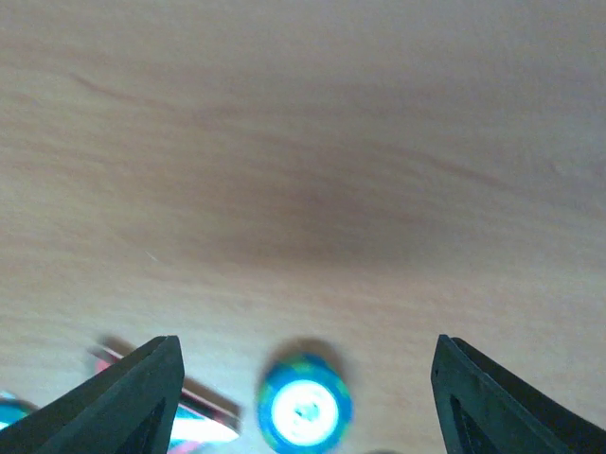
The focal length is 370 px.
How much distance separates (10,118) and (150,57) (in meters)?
0.063

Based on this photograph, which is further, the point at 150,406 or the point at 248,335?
the point at 248,335

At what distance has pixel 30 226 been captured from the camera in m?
0.155

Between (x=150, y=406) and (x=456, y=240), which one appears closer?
(x=150, y=406)

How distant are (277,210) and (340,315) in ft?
0.180

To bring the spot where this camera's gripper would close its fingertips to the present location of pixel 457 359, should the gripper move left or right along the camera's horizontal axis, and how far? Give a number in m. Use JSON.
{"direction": "right", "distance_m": 0.032}

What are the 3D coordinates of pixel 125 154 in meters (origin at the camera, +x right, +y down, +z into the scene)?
(-0.077, -0.031, 0.159)

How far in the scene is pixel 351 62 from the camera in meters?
0.168

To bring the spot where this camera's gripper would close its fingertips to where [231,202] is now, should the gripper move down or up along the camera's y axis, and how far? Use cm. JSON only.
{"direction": "up", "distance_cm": 4.4}

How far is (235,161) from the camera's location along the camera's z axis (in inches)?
6.42

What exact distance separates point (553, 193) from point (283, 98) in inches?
5.36

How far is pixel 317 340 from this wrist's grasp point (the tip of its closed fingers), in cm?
7.3

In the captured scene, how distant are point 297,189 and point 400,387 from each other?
0.102 metres

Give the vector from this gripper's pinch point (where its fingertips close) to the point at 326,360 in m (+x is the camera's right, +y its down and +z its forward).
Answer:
(0.009, 0.027, 0.071)

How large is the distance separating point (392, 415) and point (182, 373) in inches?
4.50

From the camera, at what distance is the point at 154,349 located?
0.081m

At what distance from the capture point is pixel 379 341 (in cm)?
16.9

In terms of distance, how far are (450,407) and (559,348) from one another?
132mm

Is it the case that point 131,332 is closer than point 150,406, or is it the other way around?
point 150,406

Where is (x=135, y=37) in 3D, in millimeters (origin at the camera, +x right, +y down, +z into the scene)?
(-73, -82, 159)

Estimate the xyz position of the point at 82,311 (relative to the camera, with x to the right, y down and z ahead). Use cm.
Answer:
(-9.4, 3.6, 15.7)

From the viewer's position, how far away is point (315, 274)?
16.6cm

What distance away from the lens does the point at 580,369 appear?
0.178 meters

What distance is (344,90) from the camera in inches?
6.60

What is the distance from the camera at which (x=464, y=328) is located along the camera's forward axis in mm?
173
